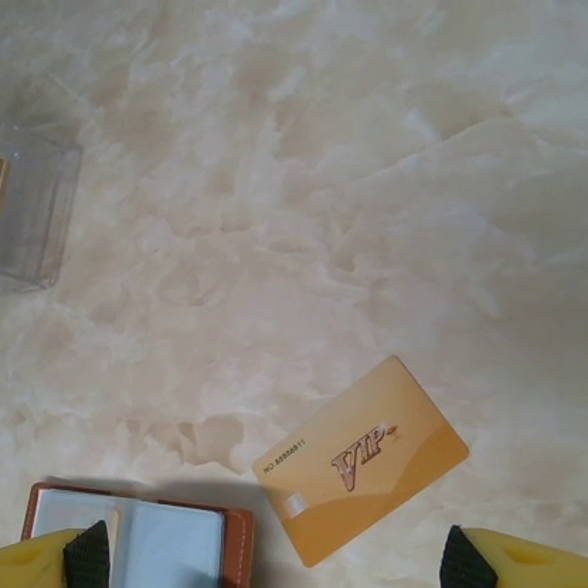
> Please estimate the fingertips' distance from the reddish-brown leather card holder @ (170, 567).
6.9 inches
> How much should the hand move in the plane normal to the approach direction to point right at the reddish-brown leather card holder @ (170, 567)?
left 1.7 inches and down 4.9 inches
